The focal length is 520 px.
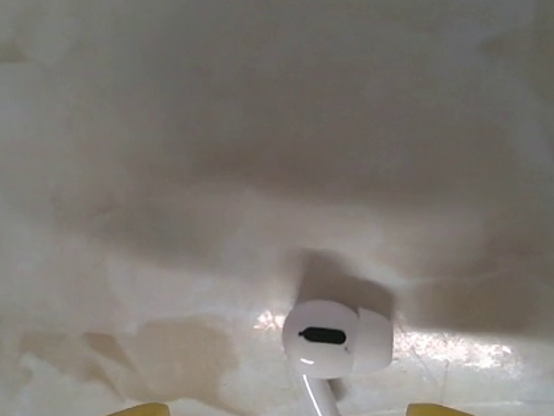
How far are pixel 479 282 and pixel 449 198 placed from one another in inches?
0.73

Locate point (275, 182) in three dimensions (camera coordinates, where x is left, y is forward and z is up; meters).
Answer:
(0.000, 0.103, 0.005)

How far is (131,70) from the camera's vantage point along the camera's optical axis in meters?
0.102

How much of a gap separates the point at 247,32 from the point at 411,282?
57 millimetres

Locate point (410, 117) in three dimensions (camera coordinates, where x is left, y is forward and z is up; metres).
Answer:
(-0.024, 0.093, 0.016)

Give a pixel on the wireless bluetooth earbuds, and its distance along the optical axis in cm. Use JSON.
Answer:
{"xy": [335, 343], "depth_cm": 9.8}

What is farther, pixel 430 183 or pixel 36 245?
pixel 36 245

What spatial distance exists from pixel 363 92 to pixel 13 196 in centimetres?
8.2

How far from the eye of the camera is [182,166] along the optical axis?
10.7 cm

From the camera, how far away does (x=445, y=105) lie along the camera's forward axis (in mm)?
91

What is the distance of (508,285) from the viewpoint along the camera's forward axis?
0.324ft

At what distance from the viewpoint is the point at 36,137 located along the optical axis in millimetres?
113

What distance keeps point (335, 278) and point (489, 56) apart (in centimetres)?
5.0

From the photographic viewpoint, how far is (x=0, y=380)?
5.62 inches

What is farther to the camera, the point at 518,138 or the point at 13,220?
the point at 13,220

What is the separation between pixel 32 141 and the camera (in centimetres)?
11.3

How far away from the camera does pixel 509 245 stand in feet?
0.316
